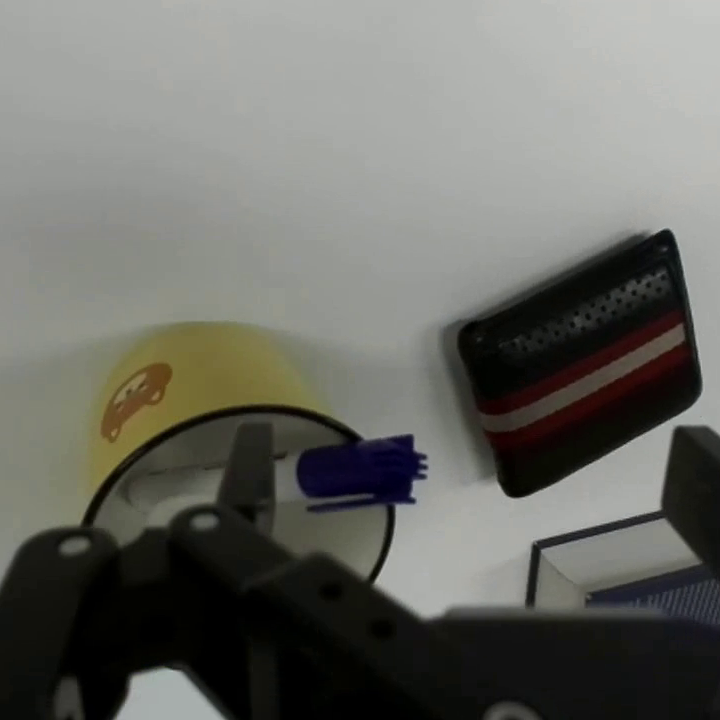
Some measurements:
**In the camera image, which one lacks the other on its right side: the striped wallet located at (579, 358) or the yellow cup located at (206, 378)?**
The striped wallet.

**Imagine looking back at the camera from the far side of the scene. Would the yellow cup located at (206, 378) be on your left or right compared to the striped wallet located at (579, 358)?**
Right.

